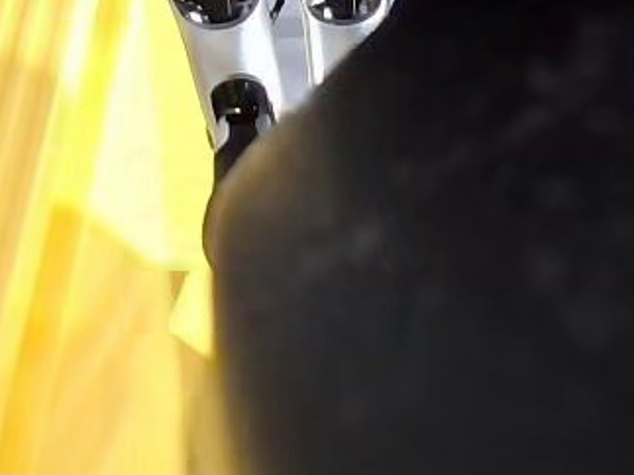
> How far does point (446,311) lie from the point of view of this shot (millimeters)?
around 48 mm
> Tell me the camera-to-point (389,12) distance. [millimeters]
around 62 mm
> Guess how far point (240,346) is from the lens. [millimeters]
around 66 mm
